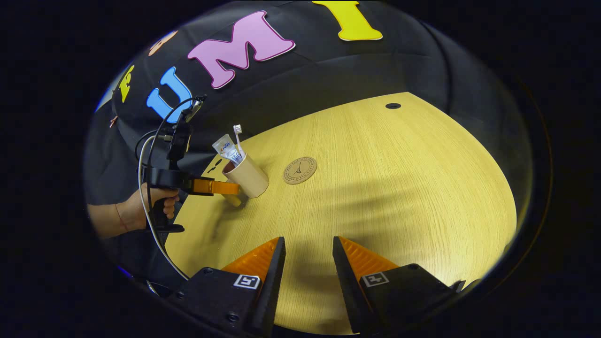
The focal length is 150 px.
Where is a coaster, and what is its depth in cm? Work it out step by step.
Position in the image: (299, 170)
Opposite edges: (283, 178), (316, 162)
Size in the image = √((316 − 283)² + (178 − 162)²) = 37 px
Real size ≈ 9.0 cm
Depth = focal length × real size / size in the image = 150 × 9.0 / 37 = 36.5 cm
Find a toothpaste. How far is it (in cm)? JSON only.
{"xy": [224, 147], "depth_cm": 29.1}
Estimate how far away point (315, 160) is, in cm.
36.2
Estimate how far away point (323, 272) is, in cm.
16.7
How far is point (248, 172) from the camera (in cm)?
32.4
